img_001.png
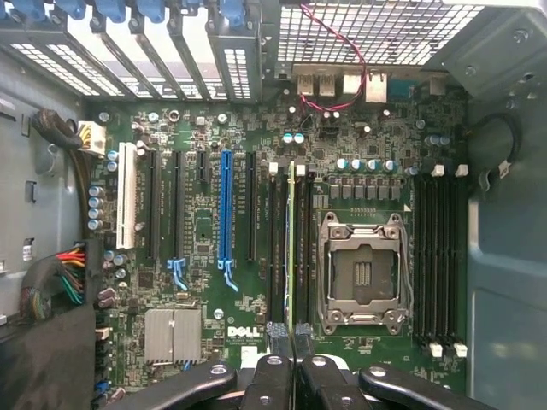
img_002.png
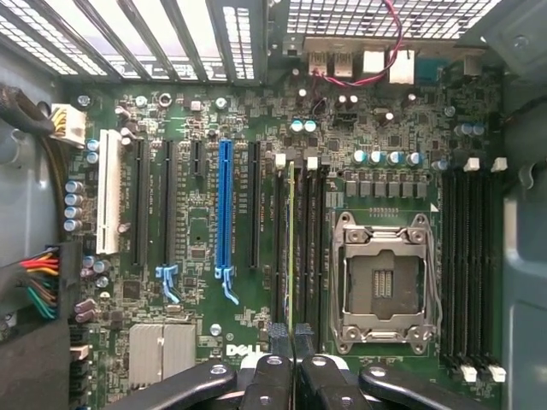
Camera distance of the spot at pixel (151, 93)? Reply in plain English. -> The z-distance from the camera to the spot at pixel (151, 93) is 24.9 cm.
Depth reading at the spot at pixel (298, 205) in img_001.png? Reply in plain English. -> The camera sees the spot at pixel (298, 205) in img_001.png at a depth of 28.7 cm.
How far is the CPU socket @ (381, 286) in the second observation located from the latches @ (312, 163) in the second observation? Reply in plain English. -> The vector from the CPU socket @ (381, 286) in the second observation to the latches @ (312, 163) in the second observation has a length of 10.4 cm.
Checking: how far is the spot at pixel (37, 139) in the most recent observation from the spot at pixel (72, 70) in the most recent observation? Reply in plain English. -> The segment joining the spot at pixel (37, 139) in the most recent observation and the spot at pixel (72, 70) in the most recent observation has a length of 5.3 cm.
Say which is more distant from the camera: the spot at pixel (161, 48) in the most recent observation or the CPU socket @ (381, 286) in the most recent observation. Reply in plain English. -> Of the spot at pixel (161, 48) in the most recent observation and the CPU socket @ (381, 286) in the most recent observation, the more remote from the camera is the CPU socket @ (381, 286) in the most recent observation.
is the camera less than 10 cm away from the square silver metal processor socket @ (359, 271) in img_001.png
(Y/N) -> N
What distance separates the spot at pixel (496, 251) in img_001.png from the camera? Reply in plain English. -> The camera is separated from the spot at pixel (496, 251) in img_001.png by 26.0 cm.
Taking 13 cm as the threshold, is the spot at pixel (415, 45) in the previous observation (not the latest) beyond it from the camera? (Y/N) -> Y
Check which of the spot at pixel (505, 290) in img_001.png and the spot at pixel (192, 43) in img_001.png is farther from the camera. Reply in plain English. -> Looking at the spot at pixel (505, 290) in img_001.png and the spot at pixel (192, 43) in img_001.png, the one further back is the spot at pixel (505, 290) in img_001.png.
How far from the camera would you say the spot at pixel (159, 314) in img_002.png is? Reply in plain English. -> From where the picture was taken, the spot at pixel (159, 314) in img_002.png is about 24.4 cm away.
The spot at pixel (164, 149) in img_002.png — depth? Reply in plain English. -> The estimated depth of the spot at pixel (164, 149) in img_002.png from the camera is 24.1 cm.
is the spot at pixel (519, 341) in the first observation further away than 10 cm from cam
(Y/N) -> Y
